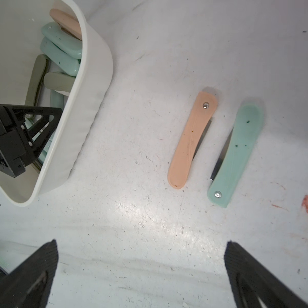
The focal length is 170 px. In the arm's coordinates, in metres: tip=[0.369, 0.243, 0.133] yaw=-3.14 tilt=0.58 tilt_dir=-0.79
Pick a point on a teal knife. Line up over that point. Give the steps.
Teal knife: at (235, 157)
Spot straight below the gripper: (183, 195)
Gap right in the image ≈ 0.051 m
Gap up in the image ≈ 0.044 m
Image right, in the arm's axes = (cos(yaw), sin(yaw)) = (cos(-3.14), sin(-3.14)) = (-1.000, -0.002)
Image up, in the arm's axes = (-sin(yaw), cos(yaw)) = (0.002, -1.000)
Move = gap right × image right + gap up × image up = 0.051 × (-1.000, -0.002) + 0.044 × (0.002, -1.000) = (-0.051, -0.044) m
New position = tip + move = (0.369, 0.243) + (-0.051, -0.044) = (0.318, 0.199) m
Length of the move = √((-0.051)² + (-0.044)²) = 0.067 m
Lined up already (within 0.02 m)? 0.067 ≥ 0.02, so no
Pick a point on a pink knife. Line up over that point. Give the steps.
Pink knife: at (190, 141)
Spot straight below the gripper: (183, 195)
Gap right in the image ≈ 0.009 m
Gap up in the image ≈ 0.058 m
Image right, in the arm's axes = (cos(yaw), sin(yaw)) = (cos(-3.14), sin(-3.14)) = (-1.000, -0.002)
Image up, in the arm's axes = (-sin(yaw), cos(yaw)) = (0.002, -1.000)
Move = gap right × image right + gap up × image up = 0.009 × (-1.000, -0.002) + 0.058 × (0.002, -1.000) = (-0.009, -0.058) m
New position = tip + move = (0.369, 0.243) + (-0.009, -0.058) = (0.360, 0.185) m
Length of the move = √((-0.009)² + (-0.058)²) = 0.059 m
Lined up already (within 0.02 m)? 0.059 ≥ 0.02, so no
